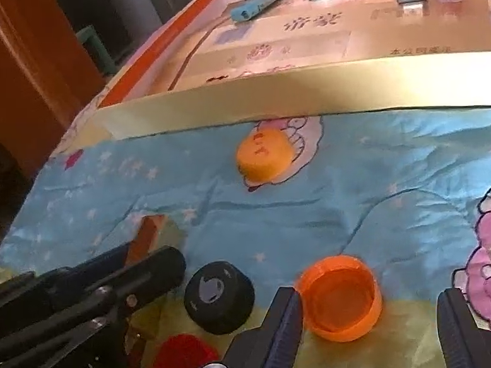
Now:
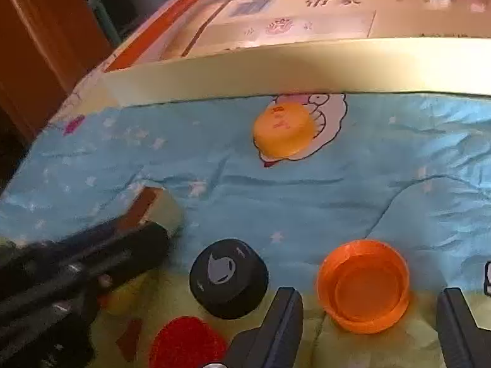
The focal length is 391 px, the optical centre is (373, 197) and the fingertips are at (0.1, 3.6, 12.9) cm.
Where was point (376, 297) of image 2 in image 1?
[351, 308]
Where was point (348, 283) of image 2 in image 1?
[324, 296]
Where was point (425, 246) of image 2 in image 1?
[395, 259]
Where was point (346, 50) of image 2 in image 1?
[320, 74]
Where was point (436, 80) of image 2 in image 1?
[406, 96]
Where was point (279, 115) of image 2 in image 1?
[260, 142]
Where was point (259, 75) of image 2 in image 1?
[241, 103]
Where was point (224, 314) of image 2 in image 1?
[215, 330]
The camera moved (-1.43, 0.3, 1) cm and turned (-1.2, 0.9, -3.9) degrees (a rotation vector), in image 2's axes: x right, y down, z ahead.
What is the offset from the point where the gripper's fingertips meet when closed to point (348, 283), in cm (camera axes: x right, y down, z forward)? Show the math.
Same point in image 1: (324, 296)
Lens distortion: small
Corrected for the turn = (324, 296) rotated by (1.2, -0.9, 3.9) degrees = (312, 284)
Disparity in x = 312 - 348 = -36 px
Pixels from centre = 312 - 373 = -61 px
Depth = (focal length · move right - pixels from centre · move ahead) / disparity = (391 · (-1.43) - (-61) · 1) / (-36) = (-559.13 - (-61)) / (-36) = -498.13 / (-36) = 13.8 cm
Right of the camera = (x - centre x) · depth / focal length = (348 - 373) · 13.8 / 391 = -0.9 cm
Down from the camera = (y - centre y) · depth / focal length = (283 - 197) · 13.8 / 391 = 3.0 cm
Offset = (right, down, depth) - fingertips = (-0.9, 3.0, 13.8) - (0.1, 3.6, 12.9) = (-1.0, -0.6, 0.9) cm
If I closed now, would that point be between the fingertips? maybe
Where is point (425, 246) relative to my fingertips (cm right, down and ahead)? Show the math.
Same point in image 1: (395, 259)
Lens distortion: small
Corrected for the turn = (395, 259) rotated by (1.2, -0.9, 3.9) degrees = (385, 252)
Disparity in x = 385 - 425 = -40 px
Pixels from centre = 385 - 373 = 12 px
Depth = (focal length · move right - pixels from centre · move ahead) / disparity = (391 · (-1.43) - 12 · 1) / (-40) = (-559.13 - 12) / (-40) = -571.13 / (-40) = 14.3 cm
Right of the camera = (x - centre x) · depth / focal length = (425 - 373) · 14.3 / 391 = 1.9 cm
Down from the camera = (y - centre y) · depth / focal length = (246 - 197) · 14.3 / 391 = 1.8 cm
Offset = (right, down, depth) - fingertips = (1.9, 1.8, 14.3) - (0.1, 3.6, 12.9) = (1.8, -1.8, 1.4) cm
If I closed now, would that point be between the fingertips? no
